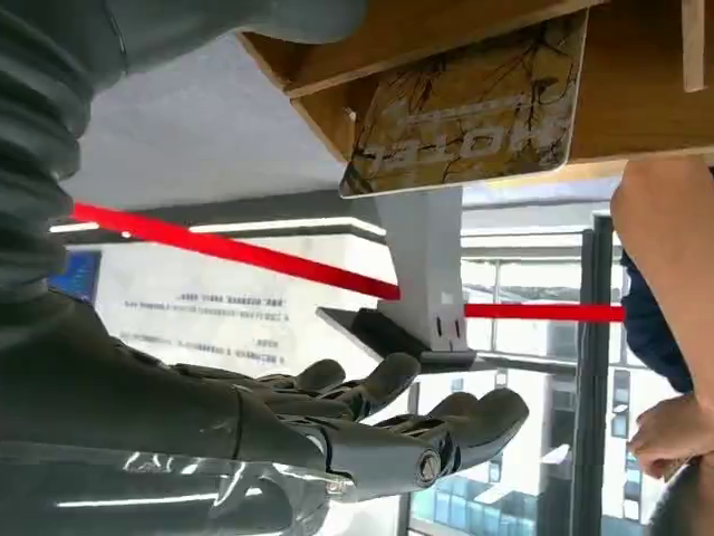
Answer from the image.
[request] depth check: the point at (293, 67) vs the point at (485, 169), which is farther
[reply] the point at (293, 67)
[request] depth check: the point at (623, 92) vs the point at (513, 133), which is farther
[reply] the point at (623, 92)
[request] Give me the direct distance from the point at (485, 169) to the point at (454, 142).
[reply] about 1.2 cm
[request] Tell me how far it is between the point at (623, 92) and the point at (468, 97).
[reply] about 4.5 cm
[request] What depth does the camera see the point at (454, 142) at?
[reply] about 9.4 cm
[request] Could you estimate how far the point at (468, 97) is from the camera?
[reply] about 10.1 cm
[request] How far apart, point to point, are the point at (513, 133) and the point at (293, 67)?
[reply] about 7.2 cm
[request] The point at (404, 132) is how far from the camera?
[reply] about 10.4 cm
